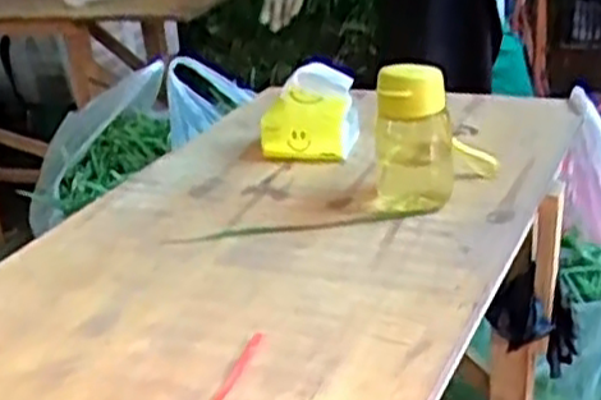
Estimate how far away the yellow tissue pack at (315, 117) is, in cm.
95.9
